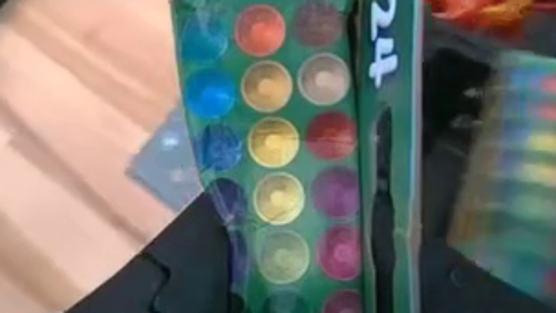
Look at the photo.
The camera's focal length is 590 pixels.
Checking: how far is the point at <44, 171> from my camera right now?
0.433 metres or so.
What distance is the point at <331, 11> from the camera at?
0.087 metres.
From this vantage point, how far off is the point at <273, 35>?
Maybe 0.087 metres.
